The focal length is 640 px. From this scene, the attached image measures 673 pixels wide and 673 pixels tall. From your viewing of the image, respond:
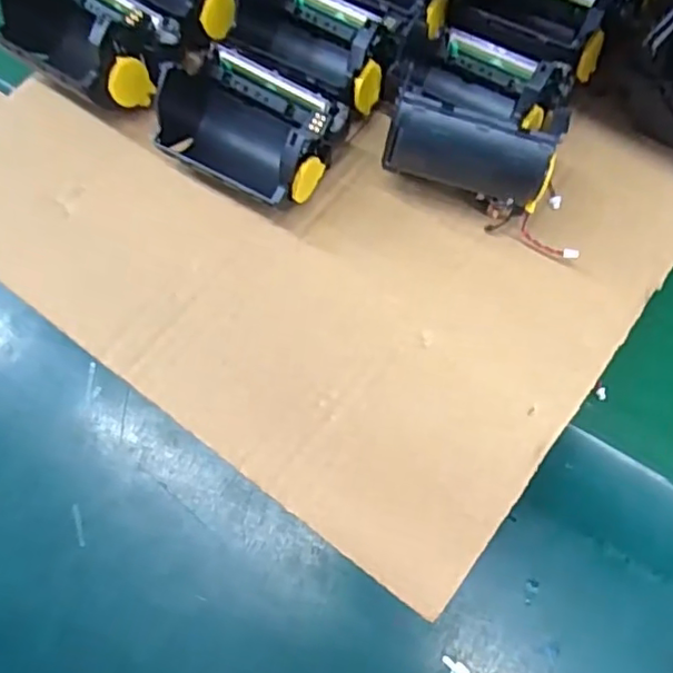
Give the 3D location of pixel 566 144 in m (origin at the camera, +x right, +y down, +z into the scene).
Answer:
(0.109, -0.090, 0.310)

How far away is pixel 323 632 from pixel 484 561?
8.0cm

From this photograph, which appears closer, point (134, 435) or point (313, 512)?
point (313, 512)

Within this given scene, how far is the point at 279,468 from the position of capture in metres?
0.246

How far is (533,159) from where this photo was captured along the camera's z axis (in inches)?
9.88

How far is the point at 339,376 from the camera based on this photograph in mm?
261

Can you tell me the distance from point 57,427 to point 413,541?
0.184 meters

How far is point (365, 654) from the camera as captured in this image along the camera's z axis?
274 millimetres

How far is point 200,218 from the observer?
0.953 ft

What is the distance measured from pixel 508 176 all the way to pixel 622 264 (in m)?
0.075

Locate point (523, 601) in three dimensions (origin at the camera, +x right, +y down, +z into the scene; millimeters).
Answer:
(85, 120, 277)

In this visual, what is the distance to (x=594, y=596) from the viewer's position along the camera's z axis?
27.9cm

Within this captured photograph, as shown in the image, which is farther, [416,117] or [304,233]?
[304,233]

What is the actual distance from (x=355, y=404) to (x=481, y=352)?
5.9cm

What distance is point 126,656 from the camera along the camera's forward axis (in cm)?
27.4

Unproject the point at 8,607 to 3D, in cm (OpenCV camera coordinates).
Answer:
(-14.8, 12.3, 28.1)

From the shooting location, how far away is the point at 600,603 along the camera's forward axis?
278 mm

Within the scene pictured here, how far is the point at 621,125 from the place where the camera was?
316mm

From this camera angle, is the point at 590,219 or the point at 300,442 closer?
the point at 300,442

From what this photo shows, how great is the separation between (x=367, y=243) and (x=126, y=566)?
0.183 metres

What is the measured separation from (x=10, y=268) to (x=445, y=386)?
7.46 inches
